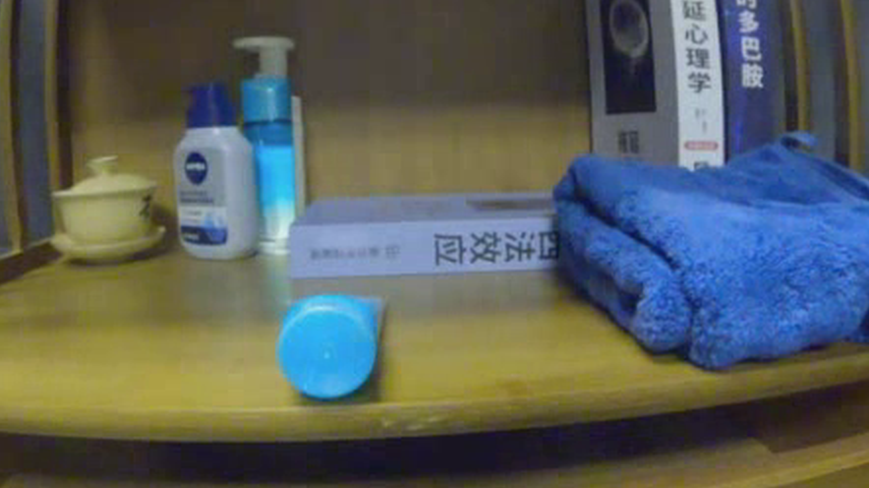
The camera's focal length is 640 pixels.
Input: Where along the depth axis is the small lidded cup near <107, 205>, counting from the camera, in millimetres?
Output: It's about 429mm away.
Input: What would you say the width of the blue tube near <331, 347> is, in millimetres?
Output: Around 32mm, I'd say.
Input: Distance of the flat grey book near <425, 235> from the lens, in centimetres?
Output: 38.1cm from the camera.
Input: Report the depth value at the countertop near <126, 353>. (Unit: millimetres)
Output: Approximately 253mm.
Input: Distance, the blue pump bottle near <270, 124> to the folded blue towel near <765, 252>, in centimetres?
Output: It's about 35.5cm.
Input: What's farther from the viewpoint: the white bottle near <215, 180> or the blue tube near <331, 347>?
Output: That would be the white bottle.
